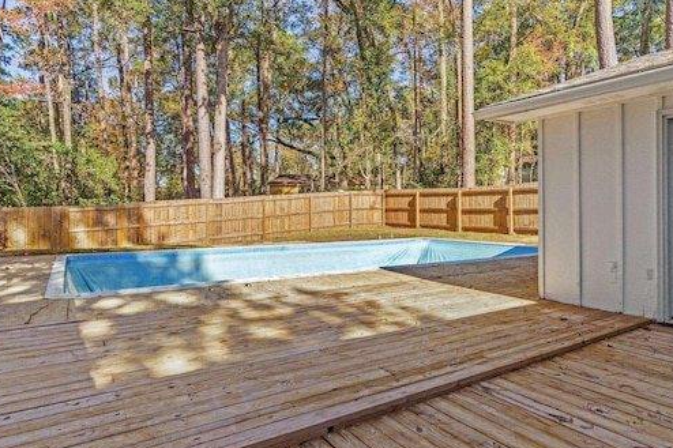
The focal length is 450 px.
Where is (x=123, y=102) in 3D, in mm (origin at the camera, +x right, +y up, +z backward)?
(-9275, 5274, -19639)

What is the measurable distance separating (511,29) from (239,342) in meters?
19.6

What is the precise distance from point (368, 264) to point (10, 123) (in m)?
9.91

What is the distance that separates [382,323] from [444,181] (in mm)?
15252

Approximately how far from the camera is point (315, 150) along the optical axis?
26.1 meters

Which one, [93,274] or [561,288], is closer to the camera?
[561,288]

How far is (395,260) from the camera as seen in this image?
10966 millimetres

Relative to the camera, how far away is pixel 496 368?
104 inches

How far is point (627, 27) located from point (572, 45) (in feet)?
12.2

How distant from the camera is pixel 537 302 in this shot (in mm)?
4389

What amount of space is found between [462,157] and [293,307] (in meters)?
10.6

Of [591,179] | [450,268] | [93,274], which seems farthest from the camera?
[93,274]

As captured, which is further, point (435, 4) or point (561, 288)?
point (435, 4)

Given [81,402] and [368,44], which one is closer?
[81,402]

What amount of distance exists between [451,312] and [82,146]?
46.4 ft

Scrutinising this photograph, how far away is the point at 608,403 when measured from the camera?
89.3 inches

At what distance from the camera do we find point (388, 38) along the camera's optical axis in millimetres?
19614

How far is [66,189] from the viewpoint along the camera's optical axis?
12439 mm

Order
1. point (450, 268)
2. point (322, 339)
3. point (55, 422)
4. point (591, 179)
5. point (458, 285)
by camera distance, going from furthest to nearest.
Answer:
point (450, 268) > point (458, 285) > point (591, 179) > point (322, 339) > point (55, 422)

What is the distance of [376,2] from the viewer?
17.1 m

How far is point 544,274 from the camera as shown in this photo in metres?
4.57

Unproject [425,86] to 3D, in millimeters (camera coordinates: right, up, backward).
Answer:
(4488, 6927, -22910)

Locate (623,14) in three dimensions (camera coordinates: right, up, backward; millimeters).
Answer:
(12016, 8795, -19167)
